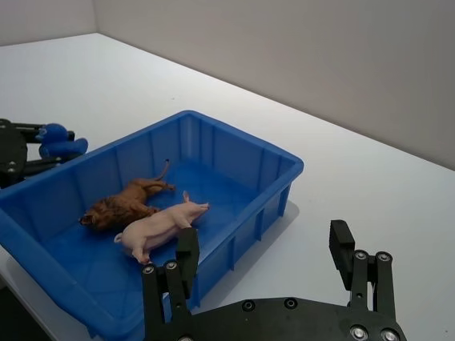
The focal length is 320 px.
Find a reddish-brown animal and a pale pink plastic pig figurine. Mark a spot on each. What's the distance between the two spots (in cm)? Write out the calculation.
Reddish-brown animal: at (116, 211), depth ≈ 31.3 cm
Pale pink plastic pig figurine: at (146, 234), depth ≈ 29.2 cm
Offset across the image ≈ 4.1 cm
Depth offset = 31.3 - 29.2 = 2.1 cm
Distance = √(offset across the image² + depth offset²) = √(4.1² + 2.1²) = 4.6 cm
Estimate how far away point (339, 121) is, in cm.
58.0
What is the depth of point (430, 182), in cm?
45.6
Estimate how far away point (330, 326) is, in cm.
10.3
